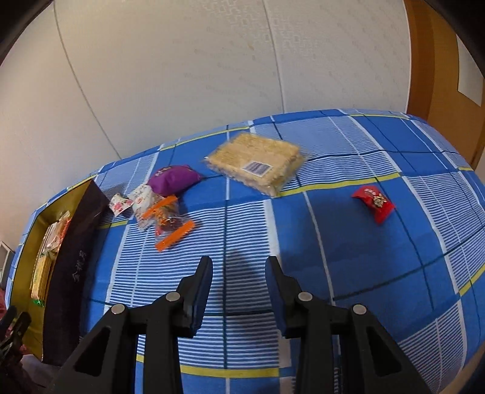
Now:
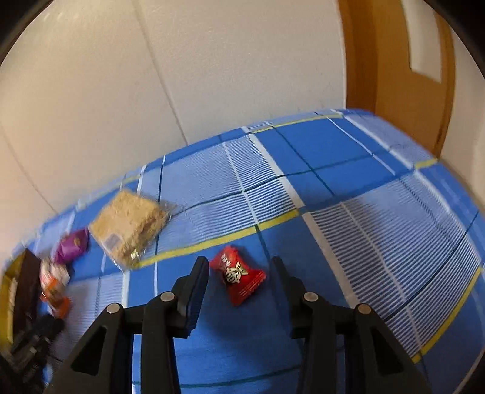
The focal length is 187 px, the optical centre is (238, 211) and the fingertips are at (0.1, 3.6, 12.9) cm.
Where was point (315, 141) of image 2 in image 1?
[396, 133]
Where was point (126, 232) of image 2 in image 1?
[273, 163]
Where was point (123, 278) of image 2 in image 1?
[263, 203]
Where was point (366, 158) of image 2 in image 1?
[429, 153]
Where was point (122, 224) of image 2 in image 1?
[262, 157]
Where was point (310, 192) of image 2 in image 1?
[402, 165]
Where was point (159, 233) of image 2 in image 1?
[297, 171]
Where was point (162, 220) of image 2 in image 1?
[300, 161]
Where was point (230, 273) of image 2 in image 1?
[377, 199]
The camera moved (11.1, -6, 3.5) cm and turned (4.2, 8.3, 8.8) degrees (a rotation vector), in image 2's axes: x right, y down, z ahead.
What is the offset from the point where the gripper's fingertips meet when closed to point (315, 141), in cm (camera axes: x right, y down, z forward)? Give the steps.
In image 1: (396, 133)
Lens distortion: too large to triangulate
Depth ≈ 22.0 cm
Right of the camera ≈ 10.2 cm
Down from the camera ≈ -9.3 cm
Offset = (right, down, depth) − fingertips = (10.2, -9.3, 22.0) − (0.1, 3.6, 12.9) = (10.1, -12.9, 9.1) cm
Would the fingertips close on that exact spot? no
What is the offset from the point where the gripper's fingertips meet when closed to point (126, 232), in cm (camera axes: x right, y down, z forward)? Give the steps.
In image 1: (273, 163)
Lens distortion: too large to triangulate
Depth ≈ 15.7 cm
Right of the camera ≈ -10.9 cm
Down from the camera ≈ 2.1 cm
Offset = (right, down, depth) − fingertips = (-10.9, 2.1, 15.7) − (0.1, 3.6, 12.9) = (-11.0, -1.5, 2.8) cm
Would the fingertips close on that exact spot? no
